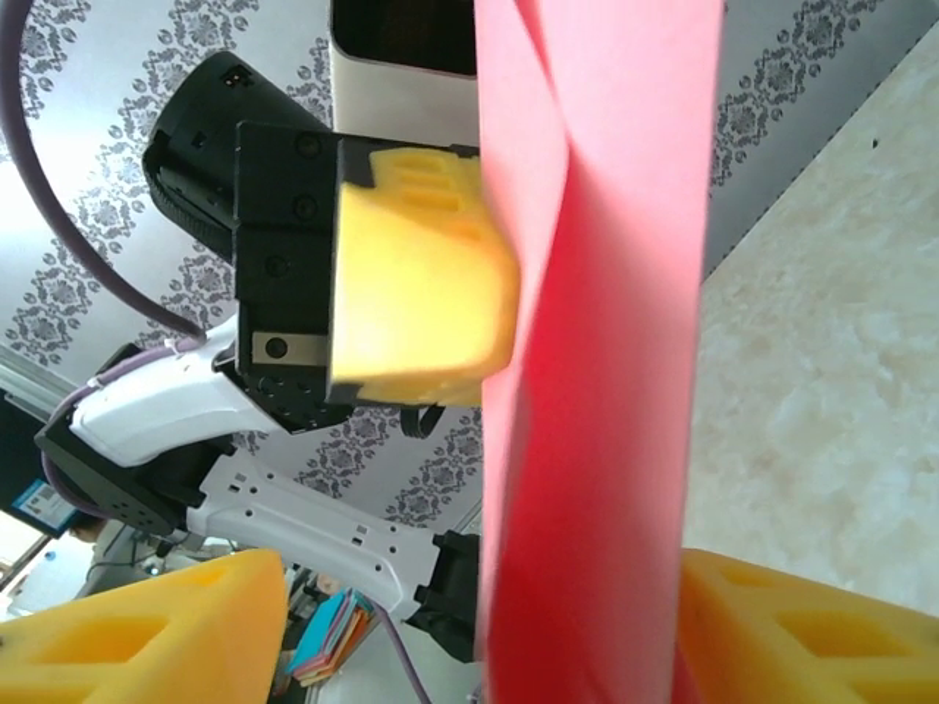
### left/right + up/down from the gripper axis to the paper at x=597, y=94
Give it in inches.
The gripper should go 0.6 in right and 2.8 in up.

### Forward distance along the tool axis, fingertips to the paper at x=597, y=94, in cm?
0.6 cm ahead.

